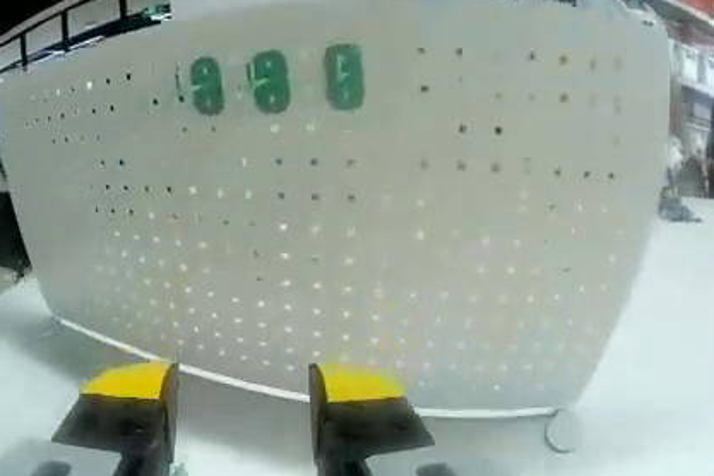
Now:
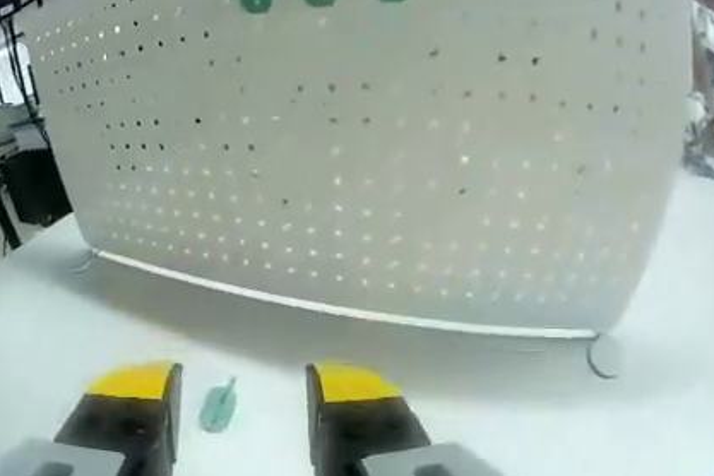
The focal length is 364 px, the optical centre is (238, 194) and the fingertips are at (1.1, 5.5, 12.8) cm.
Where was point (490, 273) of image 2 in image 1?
[447, 344]
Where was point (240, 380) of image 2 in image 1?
[192, 460]
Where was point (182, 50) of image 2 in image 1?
[136, 146]
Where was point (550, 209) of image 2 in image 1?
[511, 283]
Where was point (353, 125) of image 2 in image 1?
[308, 219]
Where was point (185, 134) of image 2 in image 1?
[142, 222]
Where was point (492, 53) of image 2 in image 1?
[452, 150]
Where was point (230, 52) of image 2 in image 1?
[182, 153]
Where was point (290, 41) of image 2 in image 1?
[243, 147]
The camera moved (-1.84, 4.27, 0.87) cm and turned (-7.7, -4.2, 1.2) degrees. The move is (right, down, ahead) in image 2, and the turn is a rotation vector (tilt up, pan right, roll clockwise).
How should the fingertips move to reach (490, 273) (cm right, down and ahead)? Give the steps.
Match in image 1: (447, 344)
Lens distortion: too large to triangulate
Depth ≈ 25.6 cm
Right of the camera ≈ 22.0 cm
Down from the camera ≈ 6.8 cm
Offset = (right, down, depth) - fingertips = (22.0, 6.8, 25.6) - (1.1, 5.5, 12.8) = (20.9, 1.3, 12.8) cm
Would closing now pinch that exact spot? no
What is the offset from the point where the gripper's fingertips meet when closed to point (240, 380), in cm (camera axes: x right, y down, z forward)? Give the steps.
Match in image 1: (192, 460)
Lens distortion: too large to triangulate
Depth ≈ 30.0 cm
Right of the camera ≈ 0.2 cm
Down from the camera ≈ 16.9 cm
Offset = (right, down, depth) - fingertips = (0.2, 16.9, 30.0) - (1.1, 5.5, 12.8) = (-0.9, 11.4, 17.2) cm
Would closing now pinch that exact spot? no
